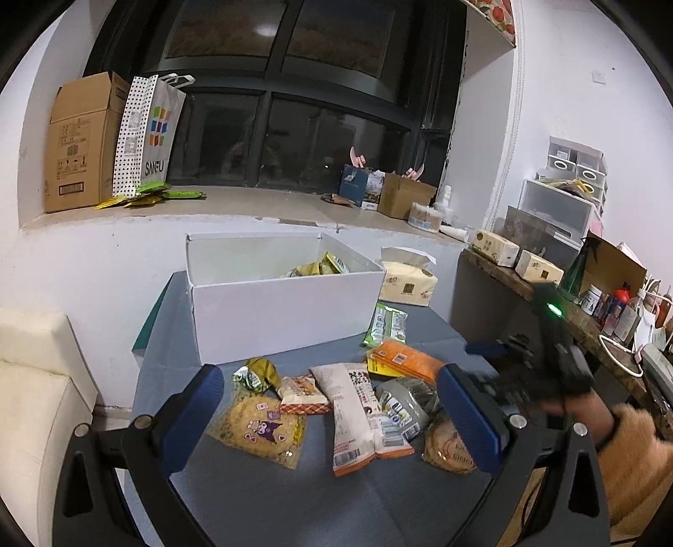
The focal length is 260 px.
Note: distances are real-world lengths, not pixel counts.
the spot at pixel x=524, y=187 distance from the spot at pixel x=185, y=369 - 46.6 in
the spot at pixel x=524, y=187 camera depth - 29.9 in
the spot at pixel x=185, y=369 distance from lens - 11.4 in
depth to the spot at pixel x=547, y=321 - 6.5 in
farther item, the spot at pixel x=398, y=158 vs the spot at pixel x=493, y=239 - the spot at pixel x=398, y=158
viewer distance to the spot at pixel x=477, y=108 - 28.0 in
line length the spot at pixel x=473, y=173 to the spot at pixel x=547, y=321 - 34.0 in
distance from camera to the spot at pixel x=473, y=173 - 31.4 in
